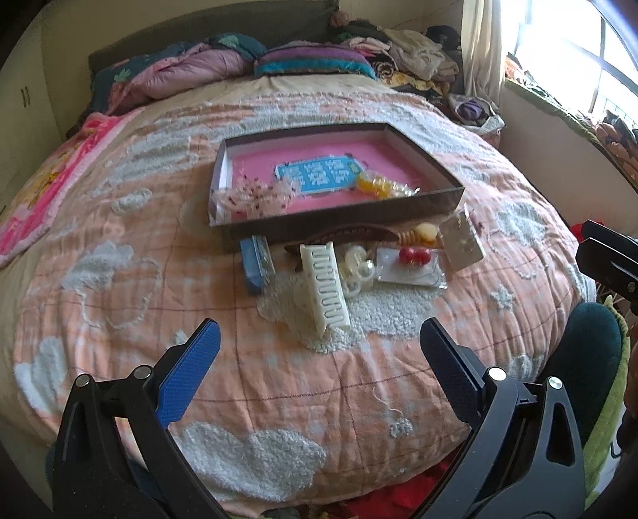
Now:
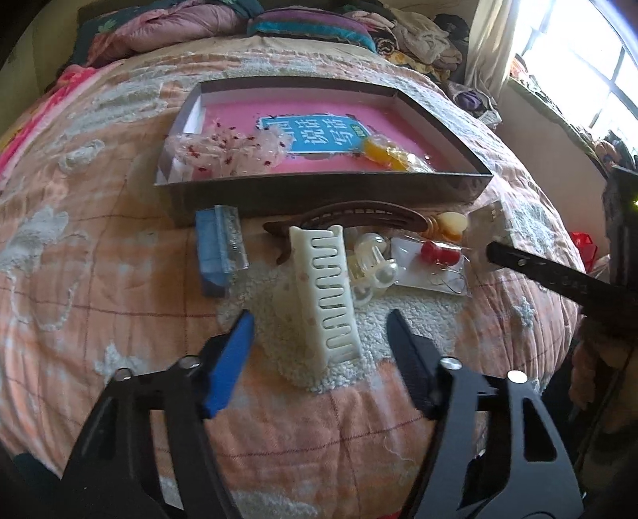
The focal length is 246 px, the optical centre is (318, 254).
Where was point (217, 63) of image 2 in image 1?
[233, 113]
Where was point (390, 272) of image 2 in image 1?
[367, 270]
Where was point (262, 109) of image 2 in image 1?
[277, 157]
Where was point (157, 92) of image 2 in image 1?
[187, 146]
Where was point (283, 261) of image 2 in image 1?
[300, 270]
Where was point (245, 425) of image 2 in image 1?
[274, 376]
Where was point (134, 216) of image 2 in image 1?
[192, 247]
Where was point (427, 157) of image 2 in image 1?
[413, 180]
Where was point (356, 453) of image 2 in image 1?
[352, 400]
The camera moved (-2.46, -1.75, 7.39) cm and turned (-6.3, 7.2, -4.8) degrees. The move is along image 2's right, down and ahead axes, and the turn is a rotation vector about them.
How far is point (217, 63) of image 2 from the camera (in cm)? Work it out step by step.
Same point in image 1: (233, 113)
Lens distortion: too large to triangulate
Depth ≈ 38.1 cm
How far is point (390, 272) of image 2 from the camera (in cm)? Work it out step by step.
Same point in image 1: (367, 270)
Lens distortion: small
Without the rotation = (367, 270) rotated by (6.3, -7.2, 4.8) degrees = (335, 246)
Shift in x = 335 - 390 = -55 px
Pixels from centre = 335 - 318 = 17 px
Depth = (focal length * move right - pixels from centre * move ahead) / shift = (246 * (-2.46) - 17 * 7.39) / (-55) = (-605.16 - 125.63) / (-55) = -730.79 / (-55) = 13.3 cm
